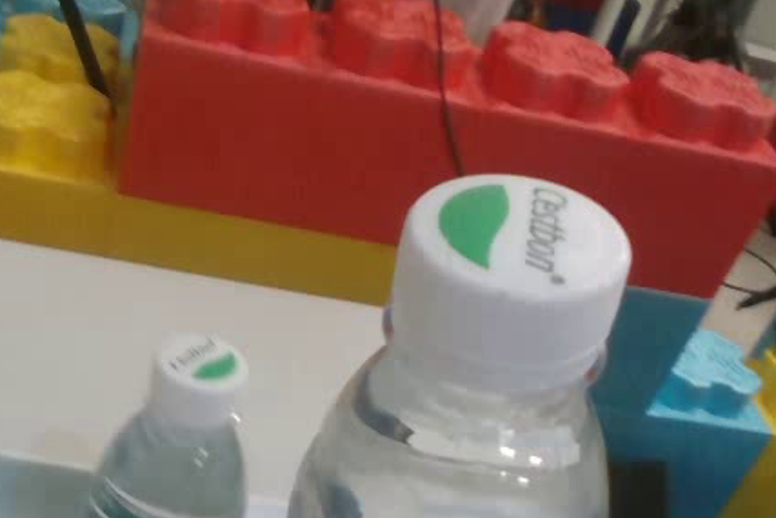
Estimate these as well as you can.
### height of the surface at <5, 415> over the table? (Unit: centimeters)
0.0 cm

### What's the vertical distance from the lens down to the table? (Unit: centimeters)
40.4 cm

